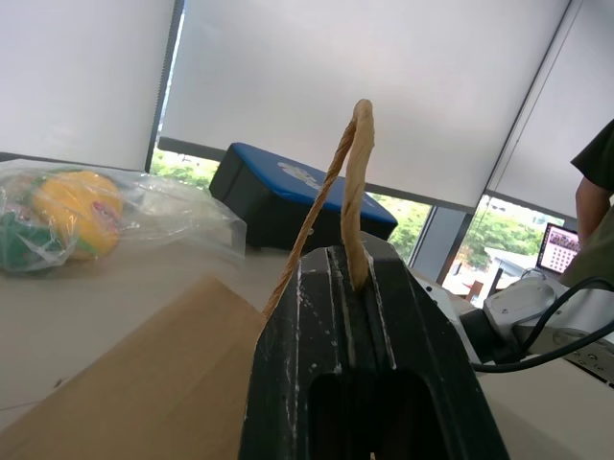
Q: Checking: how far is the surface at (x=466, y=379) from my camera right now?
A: The z-distance from the camera to the surface at (x=466, y=379) is 6 cm.
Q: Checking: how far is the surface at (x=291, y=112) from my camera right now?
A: The z-distance from the camera to the surface at (x=291, y=112) is 87 cm.
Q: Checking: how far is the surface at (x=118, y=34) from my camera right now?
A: The z-distance from the camera to the surface at (x=118, y=34) is 63 cm.
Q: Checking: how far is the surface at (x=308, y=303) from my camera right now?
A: The z-distance from the camera to the surface at (x=308, y=303) is 6 cm.
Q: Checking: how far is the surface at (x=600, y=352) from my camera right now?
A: The z-distance from the camera to the surface at (x=600, y=352) is 30 cm.
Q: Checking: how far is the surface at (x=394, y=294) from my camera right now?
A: The z-distance from the camera to the surface at (x=394, y=294) is 6 cm.
